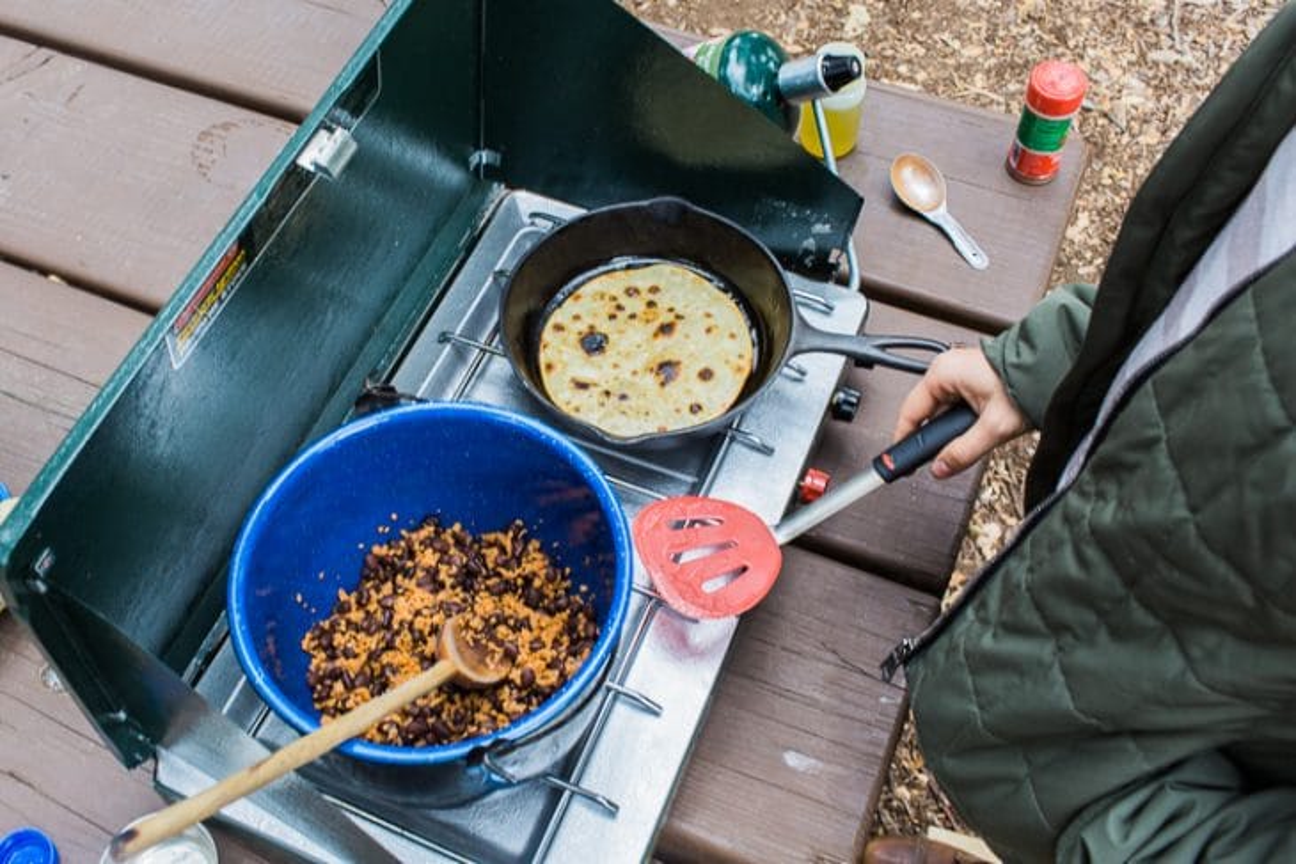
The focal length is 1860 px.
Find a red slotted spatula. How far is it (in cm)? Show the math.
Location: (746, 545)
Edges: (654, 581), (973, 421)
Span in the image = √((973 − 654)² + (581 − 421)²) = 357 px
True span ≈ 26.6 cm
Depth = focal length × true span / span in the image = 1860 × 26.6 / 357 = 138.6 cm
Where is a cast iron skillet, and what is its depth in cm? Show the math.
Location: (695, 252)
Edges: (513, 274), (943, 345)
Span in the image = √((943 − 513)² + (345 − 274)²) = 436 px
True span ≈ 36.5 cm
Depth = focal length × true span / span in the image = 1860 × 36.5 / 436 = 155.7 cm
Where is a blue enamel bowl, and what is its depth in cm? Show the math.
Location: (402, 495)
Edges: (249, 680), (590, 460)
Span in the image = √((590 − 249)² + (680 − 460)²) = 406 px
True span ≈ 30.1 cm
Depth = focal length × true span / span in the image = 1860 × 30.1 / 406 = 137.9 cm
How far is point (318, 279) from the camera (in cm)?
139.8
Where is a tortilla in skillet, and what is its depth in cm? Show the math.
Location: (647, 350)
Edges: (540, 359), (751, 343)
Span in the image = √((751 − 540)² + (359 − 343)²) = 212 px
True span ≈ 17.8 cm
Depth = focal length × true span / span in the image = 1860 × 17.8 / 212 = 156.2 cm
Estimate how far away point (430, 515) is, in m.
1.450
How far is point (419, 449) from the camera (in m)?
1.406
